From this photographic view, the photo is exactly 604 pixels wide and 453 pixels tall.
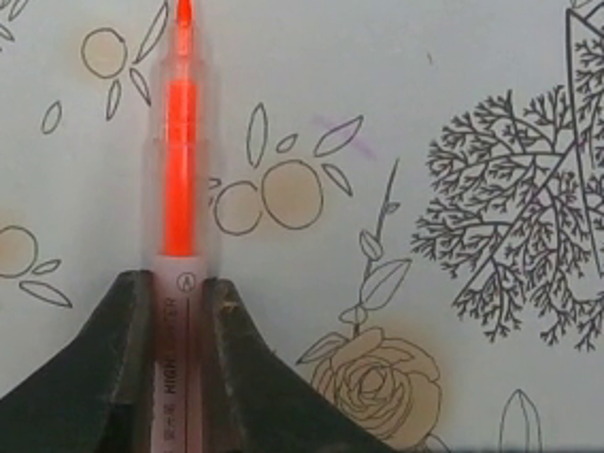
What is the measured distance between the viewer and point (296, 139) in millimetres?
151

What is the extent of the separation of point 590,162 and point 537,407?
1.88 inches

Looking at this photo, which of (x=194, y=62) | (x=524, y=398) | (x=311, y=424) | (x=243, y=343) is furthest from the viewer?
(x=524, y=398)

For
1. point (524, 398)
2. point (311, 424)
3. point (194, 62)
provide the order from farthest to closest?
point (524, 398)
point (194, 62)
point (311, 424)

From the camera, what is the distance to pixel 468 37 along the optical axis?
0.154 m

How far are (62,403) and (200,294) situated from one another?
0.066m

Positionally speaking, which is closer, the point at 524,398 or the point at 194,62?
the point at 194,62

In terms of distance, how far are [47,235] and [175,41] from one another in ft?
0.135

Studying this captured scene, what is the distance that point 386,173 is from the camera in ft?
0.509

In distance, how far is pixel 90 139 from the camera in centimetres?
14.4

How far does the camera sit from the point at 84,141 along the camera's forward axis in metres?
0.144

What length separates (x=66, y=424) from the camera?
8.0 centimetres

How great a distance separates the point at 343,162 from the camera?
0.153 m

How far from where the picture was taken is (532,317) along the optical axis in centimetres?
16.6

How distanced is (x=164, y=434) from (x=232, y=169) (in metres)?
0.051

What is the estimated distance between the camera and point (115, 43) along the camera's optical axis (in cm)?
14.2

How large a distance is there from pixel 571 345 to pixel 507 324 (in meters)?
0.014

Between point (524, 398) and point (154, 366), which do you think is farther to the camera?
point (524, 398)

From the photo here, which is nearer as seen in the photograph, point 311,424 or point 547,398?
point 311,424

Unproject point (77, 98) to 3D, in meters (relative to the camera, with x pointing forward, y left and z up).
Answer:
(0.142, 0.039, 0.022)

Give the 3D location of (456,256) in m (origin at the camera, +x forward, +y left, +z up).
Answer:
(0.161, -0.028, -0.005)

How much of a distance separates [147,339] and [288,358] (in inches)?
1.46

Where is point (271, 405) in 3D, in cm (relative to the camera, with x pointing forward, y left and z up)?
(8.9, 0.3, -1.9)
